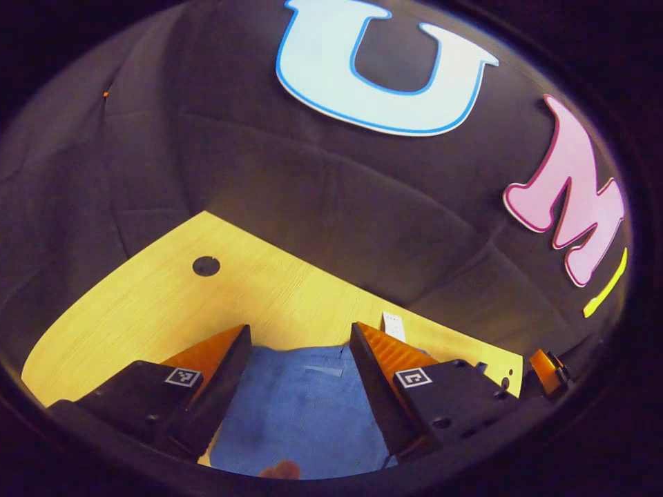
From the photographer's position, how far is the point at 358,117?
0.864 feet

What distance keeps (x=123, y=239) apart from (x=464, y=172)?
99.1 cm

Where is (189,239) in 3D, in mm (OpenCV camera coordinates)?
(-322, -27, 430)

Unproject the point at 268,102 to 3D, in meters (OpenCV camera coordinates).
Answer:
(-0.088, -0.267, 0.270)

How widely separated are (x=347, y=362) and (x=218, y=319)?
0.760 ft

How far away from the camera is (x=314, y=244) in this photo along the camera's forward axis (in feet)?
1.508

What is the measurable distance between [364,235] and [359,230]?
15 millimetres

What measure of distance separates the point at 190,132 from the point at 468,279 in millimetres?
669

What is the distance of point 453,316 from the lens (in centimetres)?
46.5

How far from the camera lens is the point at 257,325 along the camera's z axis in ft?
1.102

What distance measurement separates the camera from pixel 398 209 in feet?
1.156

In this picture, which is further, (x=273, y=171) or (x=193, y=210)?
(x=193, y=210)

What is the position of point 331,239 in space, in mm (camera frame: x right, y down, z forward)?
(0, -21, 437)

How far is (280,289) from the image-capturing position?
41.4 cm

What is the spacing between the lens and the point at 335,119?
0.275 metres

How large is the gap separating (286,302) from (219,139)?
0.382 metres

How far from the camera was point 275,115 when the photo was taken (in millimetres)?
286

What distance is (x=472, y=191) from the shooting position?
0.936ft

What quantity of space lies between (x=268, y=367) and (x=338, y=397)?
12.2 centimetres

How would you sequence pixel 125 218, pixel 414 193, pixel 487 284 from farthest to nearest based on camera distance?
pixel 125 218 → pixel 487 284 → pixel 414 193

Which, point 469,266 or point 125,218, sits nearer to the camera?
point 469,266

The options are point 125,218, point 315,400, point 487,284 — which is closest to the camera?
point 315,400

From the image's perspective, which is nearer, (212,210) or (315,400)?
(315,400)
